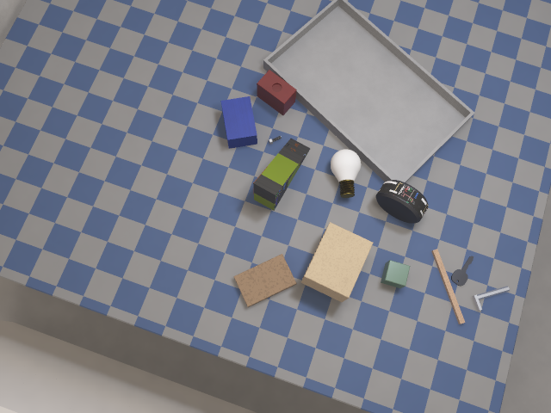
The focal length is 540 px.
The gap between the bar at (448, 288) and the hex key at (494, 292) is 2.9 centimeters.
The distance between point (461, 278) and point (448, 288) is 3.3 centimeters.
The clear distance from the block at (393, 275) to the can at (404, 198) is 7.3 centimeters.
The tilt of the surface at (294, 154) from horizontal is 36 deg.
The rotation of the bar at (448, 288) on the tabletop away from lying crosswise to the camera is 74 deg.
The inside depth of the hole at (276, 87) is 0.4 centimeters.
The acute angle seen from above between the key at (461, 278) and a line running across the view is 54 deg.
